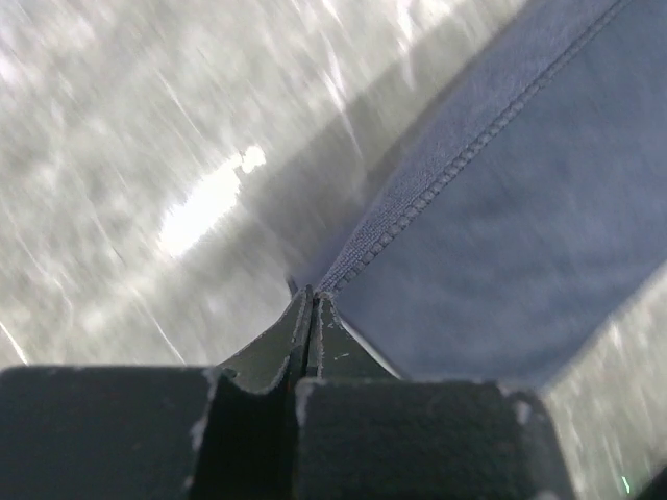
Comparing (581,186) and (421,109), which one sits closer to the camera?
(421,109)

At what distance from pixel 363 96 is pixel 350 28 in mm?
38

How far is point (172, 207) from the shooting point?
0.23 m

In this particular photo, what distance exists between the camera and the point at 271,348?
9.2 centimetres

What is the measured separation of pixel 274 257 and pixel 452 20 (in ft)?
0.59

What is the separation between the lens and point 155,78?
0.731ft

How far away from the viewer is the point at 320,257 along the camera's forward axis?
0.836 ft

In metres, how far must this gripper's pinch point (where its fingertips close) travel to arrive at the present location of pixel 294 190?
0.11

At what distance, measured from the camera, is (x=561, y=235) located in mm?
277

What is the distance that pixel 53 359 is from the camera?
238 millimetres

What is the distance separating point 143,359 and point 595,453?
1.130 feet

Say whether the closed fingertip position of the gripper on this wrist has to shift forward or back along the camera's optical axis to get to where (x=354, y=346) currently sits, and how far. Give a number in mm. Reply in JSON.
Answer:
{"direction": "back", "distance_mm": 55}

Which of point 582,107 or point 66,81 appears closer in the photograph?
point 66,81

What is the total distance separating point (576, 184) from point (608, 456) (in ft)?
0.73

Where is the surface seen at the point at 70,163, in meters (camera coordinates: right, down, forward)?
(-0.144, -0.049, 0.223)

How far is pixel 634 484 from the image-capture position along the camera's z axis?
0.33m

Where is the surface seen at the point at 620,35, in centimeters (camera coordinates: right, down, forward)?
(18.0, -13.6, 25.2)

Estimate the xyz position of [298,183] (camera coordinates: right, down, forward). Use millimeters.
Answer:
(-20, -41, 245)

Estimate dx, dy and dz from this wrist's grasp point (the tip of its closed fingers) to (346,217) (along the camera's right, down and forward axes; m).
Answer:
(0.015, -0.040, 0.104)

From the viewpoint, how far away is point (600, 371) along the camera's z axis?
0.31m

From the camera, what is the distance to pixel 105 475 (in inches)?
1.14

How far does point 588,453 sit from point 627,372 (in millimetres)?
71

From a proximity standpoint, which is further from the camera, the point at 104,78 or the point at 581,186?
the point at 581,186

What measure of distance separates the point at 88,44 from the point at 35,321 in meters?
0.16

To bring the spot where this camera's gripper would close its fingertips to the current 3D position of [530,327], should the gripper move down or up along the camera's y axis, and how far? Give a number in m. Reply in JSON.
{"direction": "down", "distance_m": 0.035}
